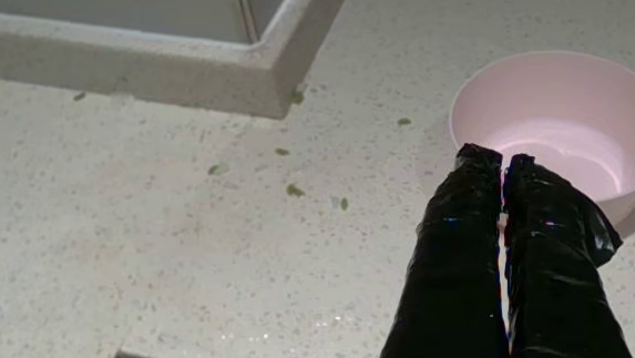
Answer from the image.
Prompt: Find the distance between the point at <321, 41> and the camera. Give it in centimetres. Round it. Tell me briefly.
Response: Roughly 51 cm from the viewpoint.

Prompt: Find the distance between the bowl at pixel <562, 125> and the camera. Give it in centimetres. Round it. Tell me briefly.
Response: Roughly 42 cm from the viewpoint.

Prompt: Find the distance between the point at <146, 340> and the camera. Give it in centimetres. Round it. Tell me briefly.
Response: Roughly 36 cm from the viewpoint.

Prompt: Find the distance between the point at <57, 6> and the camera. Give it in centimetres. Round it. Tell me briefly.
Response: Roughly 47 cm from the viewpoint.

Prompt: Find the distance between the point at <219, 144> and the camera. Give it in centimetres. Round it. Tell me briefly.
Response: Roughly 45 cm from the viewpoint.

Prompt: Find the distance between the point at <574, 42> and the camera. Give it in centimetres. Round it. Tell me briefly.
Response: Roughly 47 cm from the viewpoint.

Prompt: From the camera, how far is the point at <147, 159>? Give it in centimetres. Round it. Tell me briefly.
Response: 45 cm.

